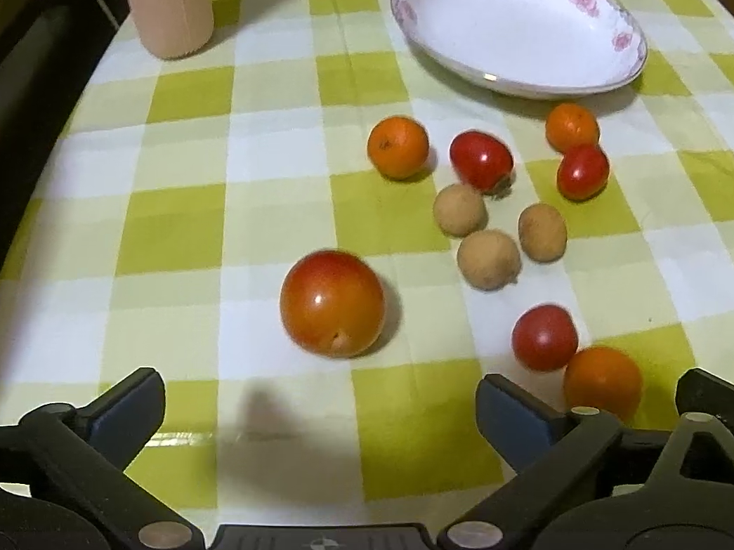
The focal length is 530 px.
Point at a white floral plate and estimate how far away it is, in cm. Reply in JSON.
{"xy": [518, 27], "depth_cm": 35.0}
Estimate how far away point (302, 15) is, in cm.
37.9
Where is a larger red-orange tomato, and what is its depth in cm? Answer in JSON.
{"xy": [333, 312], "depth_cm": 19.8}
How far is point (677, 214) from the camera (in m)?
0.26
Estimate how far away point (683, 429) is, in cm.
7.6
